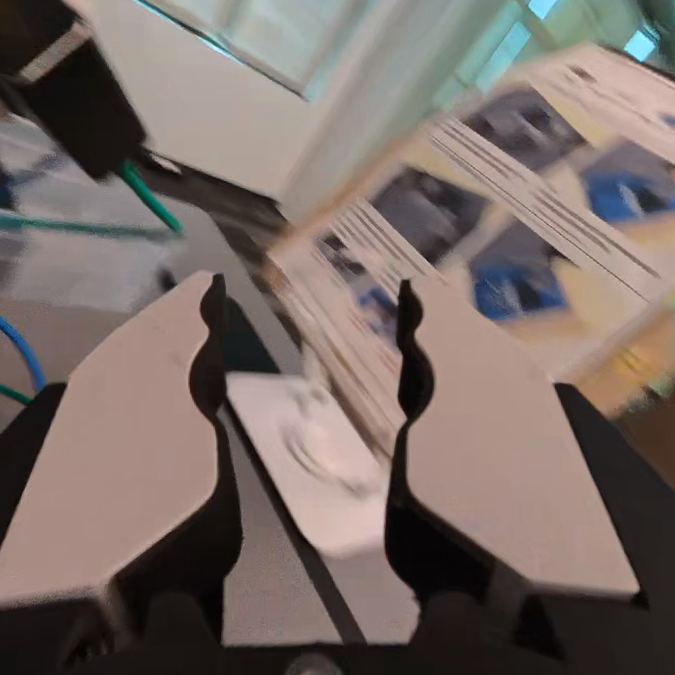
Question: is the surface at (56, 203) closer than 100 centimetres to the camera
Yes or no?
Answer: yes

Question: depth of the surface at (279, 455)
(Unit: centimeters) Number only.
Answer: 56

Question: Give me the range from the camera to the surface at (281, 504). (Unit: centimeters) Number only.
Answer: 52

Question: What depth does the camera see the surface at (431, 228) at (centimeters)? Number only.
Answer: 50

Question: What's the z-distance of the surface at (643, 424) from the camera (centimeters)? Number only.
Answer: 249

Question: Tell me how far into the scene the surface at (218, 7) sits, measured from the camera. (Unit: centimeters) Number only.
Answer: 286

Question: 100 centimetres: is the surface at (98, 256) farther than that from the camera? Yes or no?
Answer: no

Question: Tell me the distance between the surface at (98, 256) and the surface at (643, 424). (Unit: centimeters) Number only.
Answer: 256

